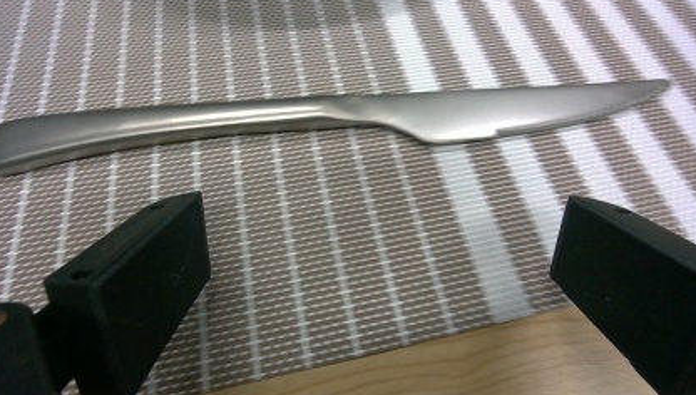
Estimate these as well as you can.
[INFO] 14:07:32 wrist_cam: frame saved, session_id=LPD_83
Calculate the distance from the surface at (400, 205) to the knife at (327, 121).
3.7 cm
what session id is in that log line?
The session id is LPD_83.
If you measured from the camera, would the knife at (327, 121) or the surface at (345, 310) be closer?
the surface at (345, 310)
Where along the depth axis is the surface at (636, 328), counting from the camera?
6.8 cm
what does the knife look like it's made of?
It looks like it's made of brushed metal, probably stainless steel.
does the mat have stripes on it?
Yes, the mat has light stripes running across it.
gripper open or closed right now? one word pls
Open
